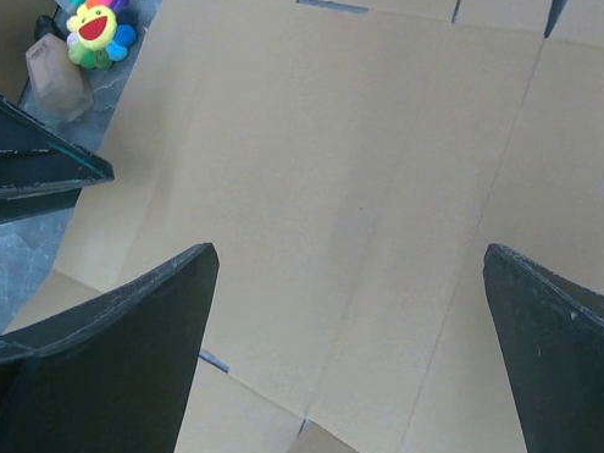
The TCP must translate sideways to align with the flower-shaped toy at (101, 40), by 21.1 centimeters left.
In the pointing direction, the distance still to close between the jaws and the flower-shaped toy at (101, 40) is 27.6 centimeters.
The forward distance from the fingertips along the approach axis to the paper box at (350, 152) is 13.6 centimeters.
